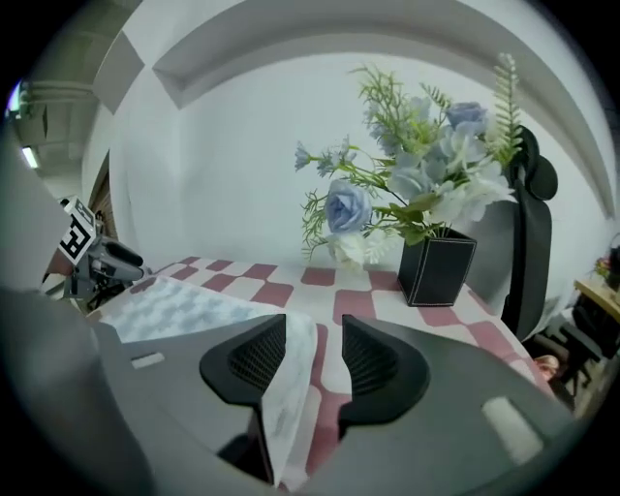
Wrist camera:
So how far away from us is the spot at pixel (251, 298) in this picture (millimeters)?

238

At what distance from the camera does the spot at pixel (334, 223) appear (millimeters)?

106

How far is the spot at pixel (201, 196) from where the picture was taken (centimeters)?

40.5

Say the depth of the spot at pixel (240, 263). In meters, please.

0.369

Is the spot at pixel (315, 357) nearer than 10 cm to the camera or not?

No

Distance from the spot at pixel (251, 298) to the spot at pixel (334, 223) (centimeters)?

21.2

